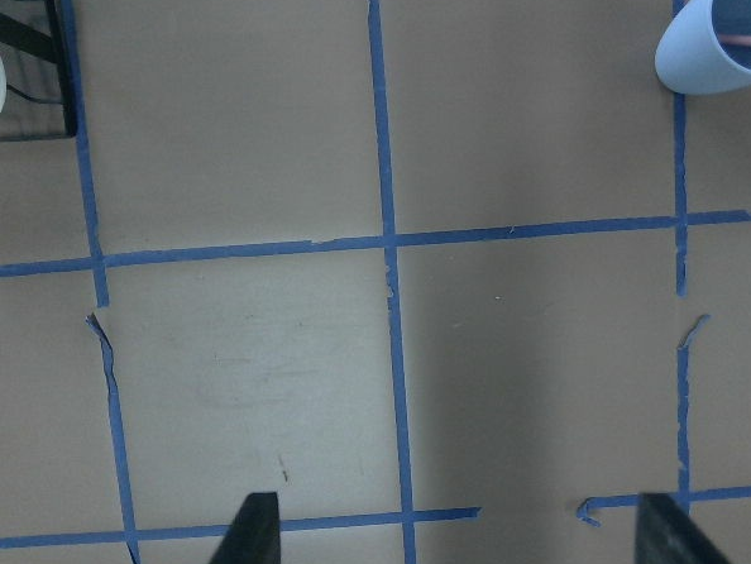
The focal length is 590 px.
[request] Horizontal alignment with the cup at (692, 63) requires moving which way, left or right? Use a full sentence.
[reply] Aligning the TCP with the cup at (692, 63) requires a shift to the right.
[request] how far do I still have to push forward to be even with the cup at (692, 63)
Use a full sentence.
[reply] Counting only the direction the gripper points, the cup at (692, 63) is ahead of the jaw tips by 268 millimetres.
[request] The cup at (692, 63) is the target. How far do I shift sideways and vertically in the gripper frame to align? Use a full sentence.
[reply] The gripper should go 181 millimetres to the right and 189 millimetres up.
